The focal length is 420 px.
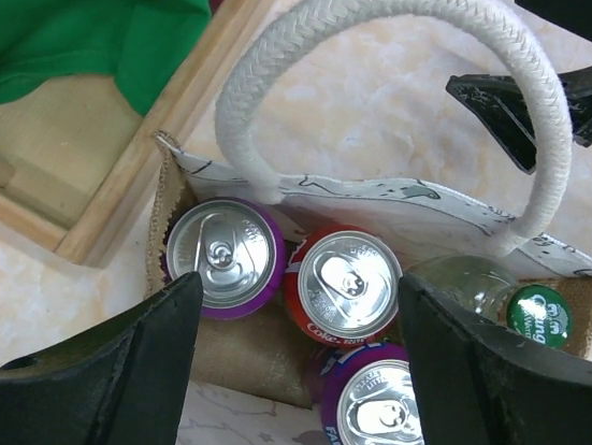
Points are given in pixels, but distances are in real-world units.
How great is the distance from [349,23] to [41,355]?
0.094 m

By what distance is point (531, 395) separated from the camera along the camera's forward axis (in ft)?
0.207

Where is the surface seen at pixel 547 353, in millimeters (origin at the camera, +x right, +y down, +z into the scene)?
(49, 25, 80)

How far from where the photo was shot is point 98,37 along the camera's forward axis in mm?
313

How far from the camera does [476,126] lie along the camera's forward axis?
361mm

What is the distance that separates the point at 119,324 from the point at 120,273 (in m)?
0.233

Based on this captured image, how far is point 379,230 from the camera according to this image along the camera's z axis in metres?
0.243

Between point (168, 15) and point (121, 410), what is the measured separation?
27.8cm

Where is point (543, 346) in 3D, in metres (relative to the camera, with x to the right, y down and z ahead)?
(0.051, 0.026, 0.085)

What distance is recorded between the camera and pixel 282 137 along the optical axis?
1.128ft

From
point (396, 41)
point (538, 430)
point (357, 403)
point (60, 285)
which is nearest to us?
point (538, 430)

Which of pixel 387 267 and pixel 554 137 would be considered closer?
pixel 554 137

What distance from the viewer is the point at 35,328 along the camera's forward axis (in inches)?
11.82

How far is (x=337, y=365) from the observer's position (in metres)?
0.218

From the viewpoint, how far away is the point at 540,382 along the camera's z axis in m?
0.061

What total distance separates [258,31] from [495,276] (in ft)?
0.902

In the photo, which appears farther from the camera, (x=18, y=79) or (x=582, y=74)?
(x=18, y=79)

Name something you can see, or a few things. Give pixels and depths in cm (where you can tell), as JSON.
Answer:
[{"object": "white rope handle", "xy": [400, 5]}, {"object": "red can", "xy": [346, 285], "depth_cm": 21.1}, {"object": "canvas bag", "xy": [400, 204], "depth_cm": 20.9}, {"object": "green cap", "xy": [539, 315], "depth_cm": 16.0}]
